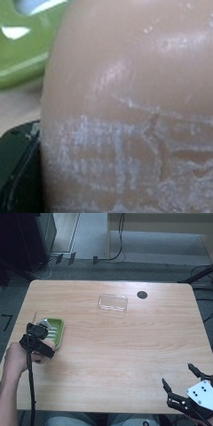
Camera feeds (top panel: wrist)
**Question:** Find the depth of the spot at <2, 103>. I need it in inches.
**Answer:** It's about 6.6 in away.

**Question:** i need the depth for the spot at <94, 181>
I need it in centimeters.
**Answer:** About 7.0 cm.

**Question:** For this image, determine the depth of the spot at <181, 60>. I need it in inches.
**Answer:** Roughly 2.5 in.

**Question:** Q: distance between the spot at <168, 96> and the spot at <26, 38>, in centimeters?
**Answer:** Roughly 9.9 cm.

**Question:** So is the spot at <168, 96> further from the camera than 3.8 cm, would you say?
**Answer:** Yes.

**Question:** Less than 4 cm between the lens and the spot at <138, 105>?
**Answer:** No.

